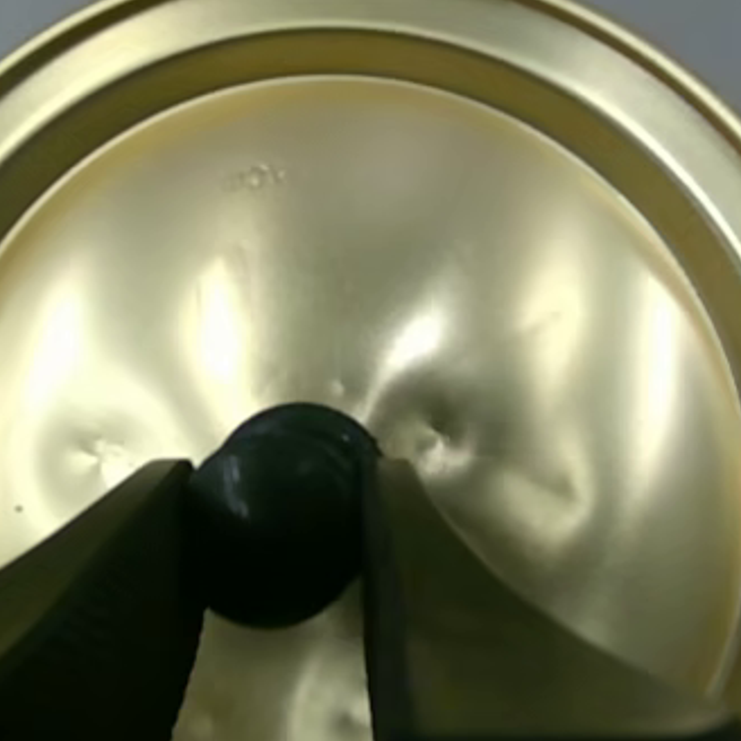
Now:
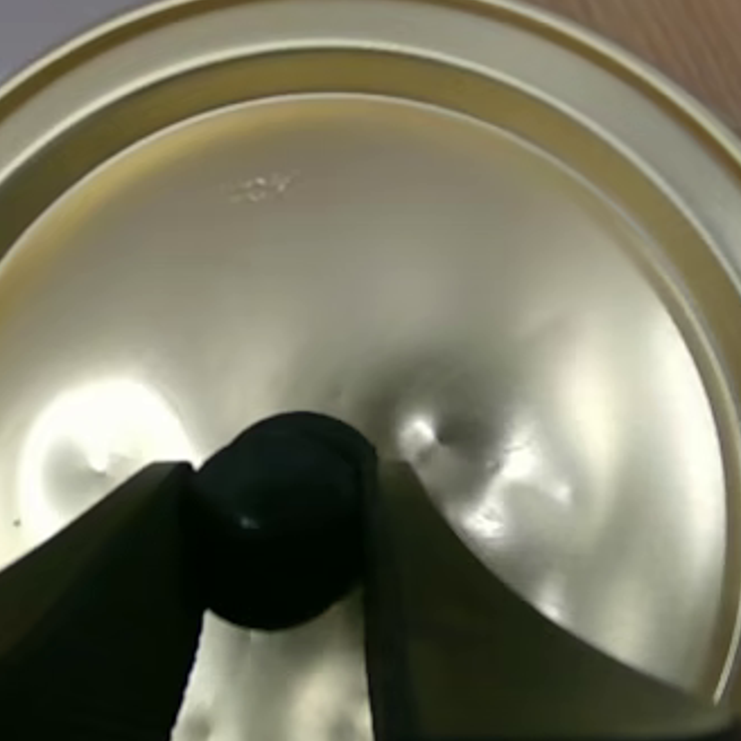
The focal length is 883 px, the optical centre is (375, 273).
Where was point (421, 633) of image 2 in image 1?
on the gripper
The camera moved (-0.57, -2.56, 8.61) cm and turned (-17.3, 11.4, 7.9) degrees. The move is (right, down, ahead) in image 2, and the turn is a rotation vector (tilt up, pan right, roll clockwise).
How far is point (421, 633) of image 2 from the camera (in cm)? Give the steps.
Match in image 1: it moves with the camera, so can't triangulate
Depth ≈ 7.0 cm
